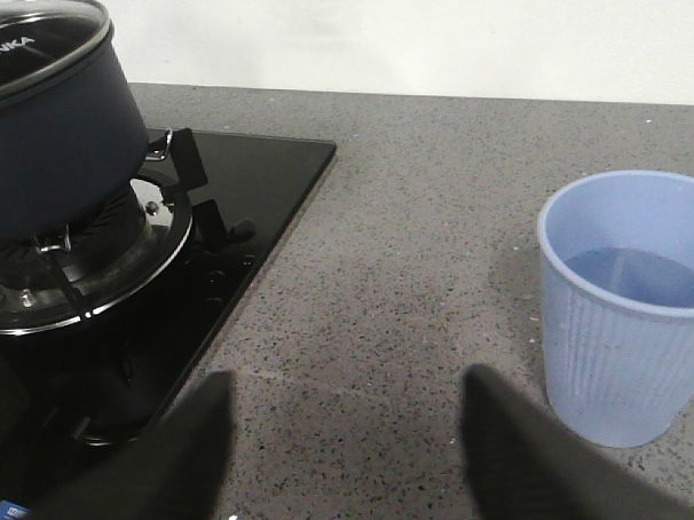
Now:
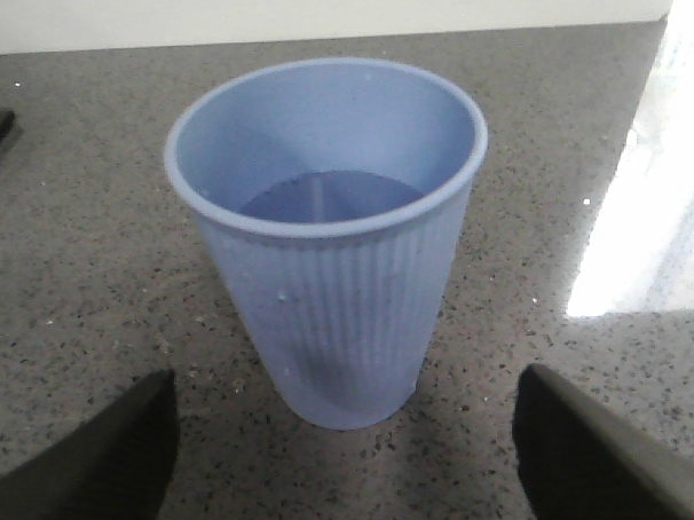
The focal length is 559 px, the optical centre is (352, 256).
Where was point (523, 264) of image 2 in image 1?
out of view
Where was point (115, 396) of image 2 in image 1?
[426, 377]
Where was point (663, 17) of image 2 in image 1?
out of view
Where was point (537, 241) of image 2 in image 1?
out of view
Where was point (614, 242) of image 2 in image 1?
out of view
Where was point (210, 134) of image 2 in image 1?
[560, 221]
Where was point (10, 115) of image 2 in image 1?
[334, 147]
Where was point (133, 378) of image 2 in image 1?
[439, 367]
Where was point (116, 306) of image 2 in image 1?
[421, 311]
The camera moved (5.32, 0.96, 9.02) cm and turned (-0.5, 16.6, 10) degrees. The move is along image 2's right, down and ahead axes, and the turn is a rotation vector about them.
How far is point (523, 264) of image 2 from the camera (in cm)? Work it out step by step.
Same point in image 1: out of view, so can't triangulate
Depth by eye ≈ 25.7 cm
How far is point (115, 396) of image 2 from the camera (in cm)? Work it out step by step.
Same point in image 1: (426, 377)
Lens distortion: small
With the camera's turn undone = (426, 377) rotated by (0.5, -16.6, -10) degrees = (283, 371)
Shift in x = 283 - 115 = 168 px
Pixels from centre = 283 - 352 = -69 px
Depth = (focal length * move right - pixels from centre * move ahead) / shift = (559 * 5.32 - (-69) * 9.02) / 168 = (2973.88 - (-622.38)) / 168 = 3596.26 / 168 = 21.4 cm
